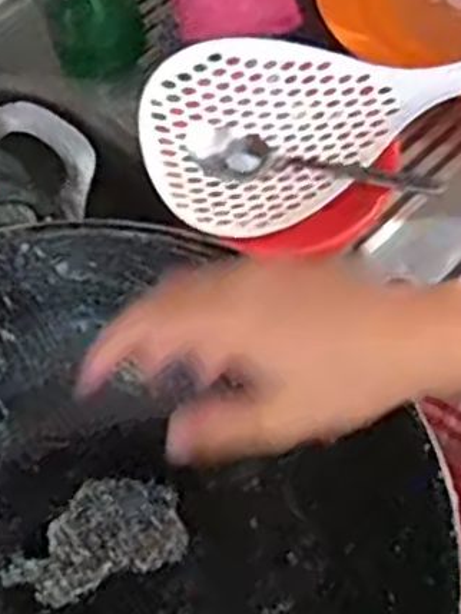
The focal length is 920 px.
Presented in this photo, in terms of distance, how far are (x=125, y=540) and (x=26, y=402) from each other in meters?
0.10

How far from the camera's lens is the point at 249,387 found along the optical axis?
0.36 meters

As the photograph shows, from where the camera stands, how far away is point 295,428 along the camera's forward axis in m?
0.36

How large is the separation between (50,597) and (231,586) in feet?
0.29

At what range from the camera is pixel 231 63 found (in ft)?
1.91

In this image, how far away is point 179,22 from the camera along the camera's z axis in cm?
59.7

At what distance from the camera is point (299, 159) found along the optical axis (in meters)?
0.58

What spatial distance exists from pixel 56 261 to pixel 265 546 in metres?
0.19

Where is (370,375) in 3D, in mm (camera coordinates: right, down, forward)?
(53, 25, 355)

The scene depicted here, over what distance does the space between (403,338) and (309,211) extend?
0.21 metres

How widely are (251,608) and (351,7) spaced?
0.41m

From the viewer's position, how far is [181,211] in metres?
0.56

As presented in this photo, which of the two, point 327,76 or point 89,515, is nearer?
point 89,515

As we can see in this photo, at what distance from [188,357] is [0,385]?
0.19m

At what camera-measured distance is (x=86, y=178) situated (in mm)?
572

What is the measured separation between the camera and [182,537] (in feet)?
1.59

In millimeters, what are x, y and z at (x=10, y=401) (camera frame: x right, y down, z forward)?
(-120, 50, 534)

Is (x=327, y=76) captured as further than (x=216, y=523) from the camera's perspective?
Yes

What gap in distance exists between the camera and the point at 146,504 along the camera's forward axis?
0.50m

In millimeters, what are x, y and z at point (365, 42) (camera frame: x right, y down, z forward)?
(96, -189, 635)
